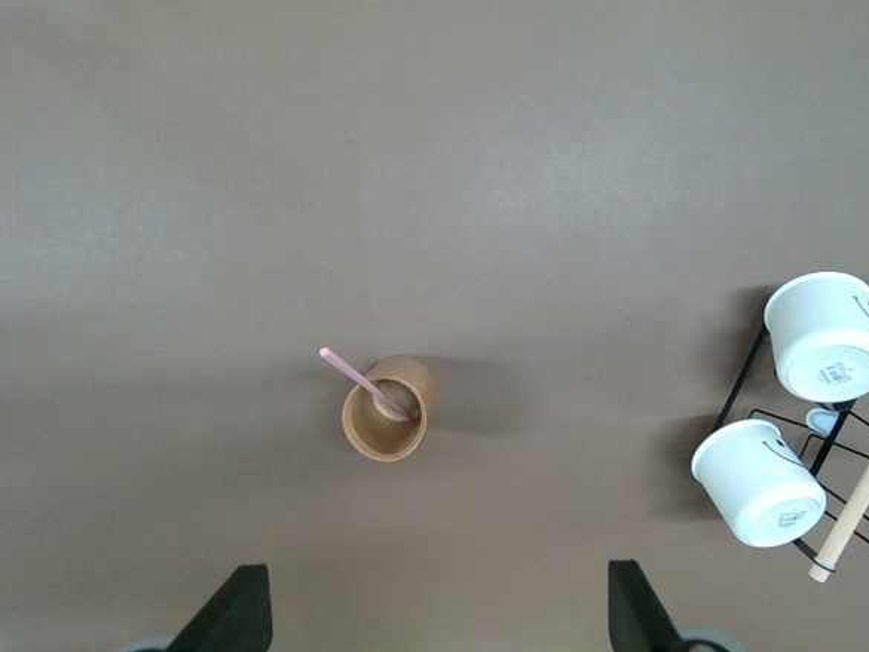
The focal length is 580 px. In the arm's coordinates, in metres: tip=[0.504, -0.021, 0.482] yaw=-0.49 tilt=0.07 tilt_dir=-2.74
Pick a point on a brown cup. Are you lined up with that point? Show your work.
Brown cup: pixel (378, 431)
Spot straight below the gripper: (484, 338)
Error right in the image ≈ -0.109 m
Error up in the image ≈ -0.085 m
Image right, in the arm's axes = (cos(yaw), sin(yaw)) = (cos(-0.49), sin(-0.49)) = (0.882, -0.471)
Image up, in the arm's axes = (-sin(yaw), cos(yaw)) = (0.471, 0.882)
Move = error right * image right + error up * image up = -0.109 * (0.882, -0.471) + (-0.085) * (0.471, 0.882) = (-0.136, -0.024) m
New position = tip + move = (0.504, -0.021) + (-0.136, -0.024) = (0.368, -0.045) m
Distance to move = sqrt((-0.136)^2 + (-0.024)^2) = 0.138 m
Lined up (within 0.02 m)? 0.138 >= 0.02, so no
